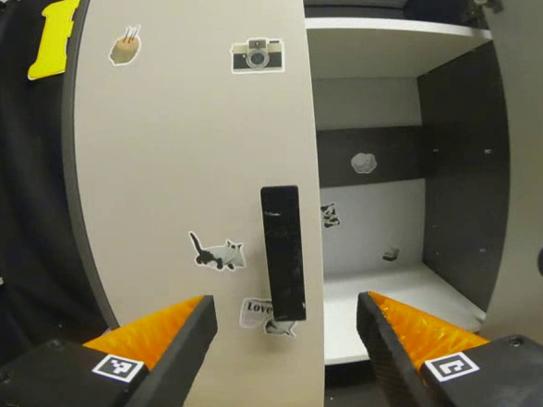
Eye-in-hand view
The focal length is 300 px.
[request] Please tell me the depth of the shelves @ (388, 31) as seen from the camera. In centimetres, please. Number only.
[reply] 26.7
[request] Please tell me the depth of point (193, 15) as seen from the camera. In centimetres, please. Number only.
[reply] 23.8
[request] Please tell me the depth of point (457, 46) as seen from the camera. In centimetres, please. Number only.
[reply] 28.9
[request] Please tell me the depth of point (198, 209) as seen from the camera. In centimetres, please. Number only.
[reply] 28.0
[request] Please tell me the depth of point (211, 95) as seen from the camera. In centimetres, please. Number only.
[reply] 25.6
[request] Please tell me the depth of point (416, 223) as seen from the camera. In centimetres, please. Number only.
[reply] 58.4
